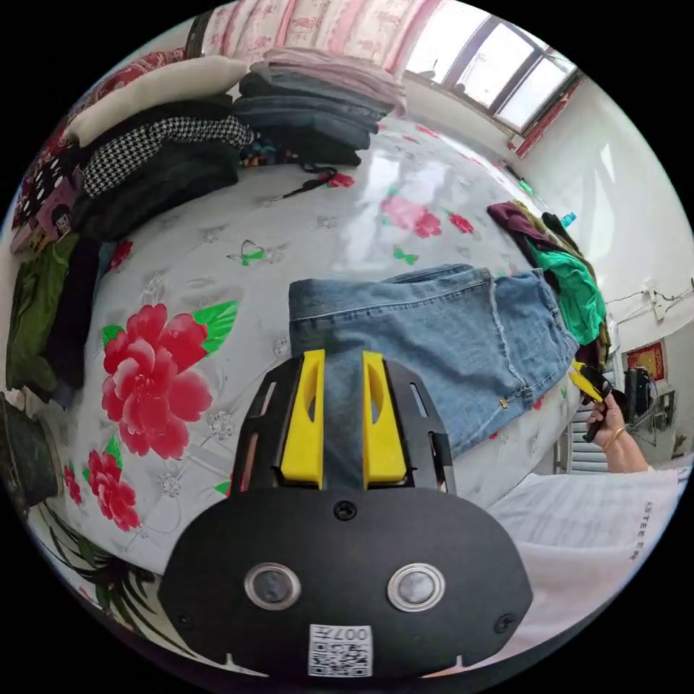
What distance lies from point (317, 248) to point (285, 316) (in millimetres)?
126

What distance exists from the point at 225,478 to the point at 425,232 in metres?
0.525

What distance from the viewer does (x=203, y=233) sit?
0.249 meters

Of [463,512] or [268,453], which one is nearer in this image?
[463,512]

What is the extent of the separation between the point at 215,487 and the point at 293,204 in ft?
1.469

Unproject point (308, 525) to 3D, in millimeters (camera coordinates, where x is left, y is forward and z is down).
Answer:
(11, 42, 46)

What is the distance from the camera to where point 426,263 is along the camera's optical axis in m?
0.333

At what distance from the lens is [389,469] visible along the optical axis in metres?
0.063

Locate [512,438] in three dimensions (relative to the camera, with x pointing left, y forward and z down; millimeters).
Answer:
(-294, 273, 152)

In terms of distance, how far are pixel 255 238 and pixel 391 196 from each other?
0.319 meters

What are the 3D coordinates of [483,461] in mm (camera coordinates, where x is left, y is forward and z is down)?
(-211, 250, 169)

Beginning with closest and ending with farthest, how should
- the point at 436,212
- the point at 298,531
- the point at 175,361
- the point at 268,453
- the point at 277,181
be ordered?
the point at 298,531
the point at 268,453
the point at 175,361
the point at 277,181
the point at 436,212

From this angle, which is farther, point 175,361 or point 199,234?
point 199,234

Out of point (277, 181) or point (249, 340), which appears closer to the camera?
point (249, 340)

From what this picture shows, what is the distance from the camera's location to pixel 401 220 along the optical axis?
357 mm

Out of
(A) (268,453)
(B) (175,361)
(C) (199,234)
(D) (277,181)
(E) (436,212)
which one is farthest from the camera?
(E) (436,212)

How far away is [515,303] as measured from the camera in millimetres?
323

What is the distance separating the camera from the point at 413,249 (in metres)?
0.336

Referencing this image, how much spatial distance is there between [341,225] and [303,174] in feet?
0.649

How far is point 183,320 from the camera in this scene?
21.0 cm

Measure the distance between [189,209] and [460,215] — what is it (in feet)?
2.116

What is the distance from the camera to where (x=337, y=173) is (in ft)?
1.206

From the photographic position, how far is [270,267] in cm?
25.9
